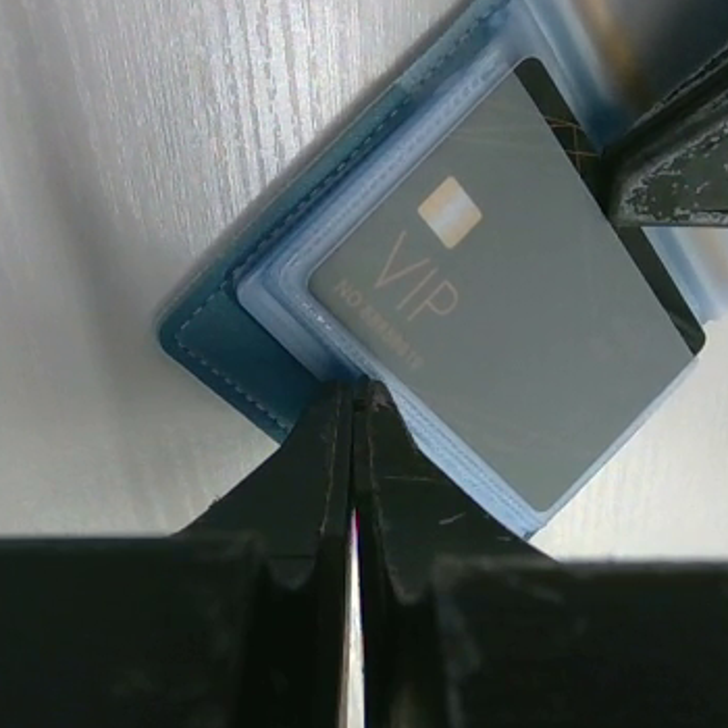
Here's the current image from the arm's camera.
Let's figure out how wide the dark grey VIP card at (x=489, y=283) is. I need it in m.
0.048

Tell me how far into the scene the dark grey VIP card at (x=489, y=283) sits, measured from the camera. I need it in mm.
148

